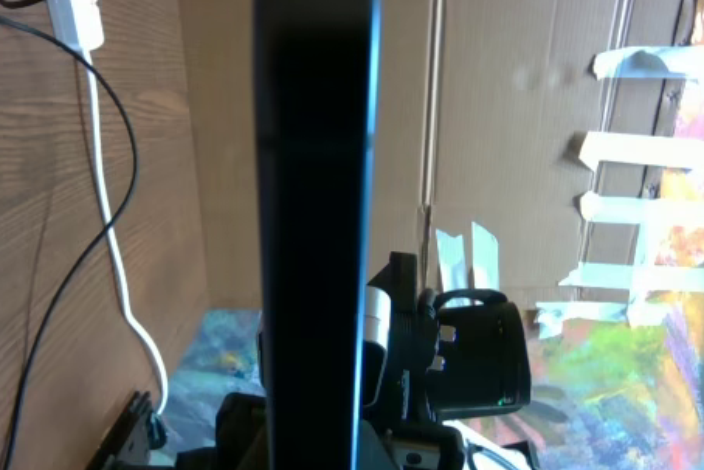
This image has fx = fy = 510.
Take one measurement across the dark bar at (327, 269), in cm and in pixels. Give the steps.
Physical span ≈ 1.0 cm
Endpoints: (262, 269), (365, 269)
Span in the image = 365 - 262 = 103 px
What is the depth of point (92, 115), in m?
0.542
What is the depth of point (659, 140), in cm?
89.4
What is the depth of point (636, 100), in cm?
87.0
